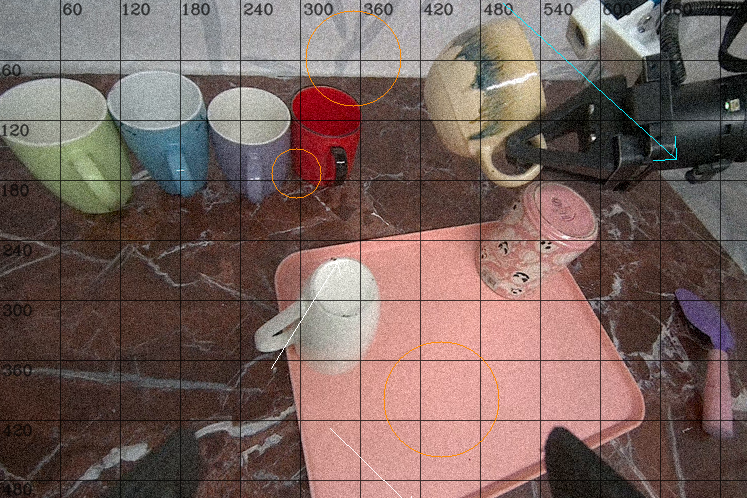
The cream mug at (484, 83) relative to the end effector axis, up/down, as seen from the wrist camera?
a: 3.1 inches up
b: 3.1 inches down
a: 3.1 inches up
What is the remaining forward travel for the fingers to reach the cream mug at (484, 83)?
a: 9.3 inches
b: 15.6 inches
a: 9.3 inches
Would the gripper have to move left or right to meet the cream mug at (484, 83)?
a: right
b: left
a: right
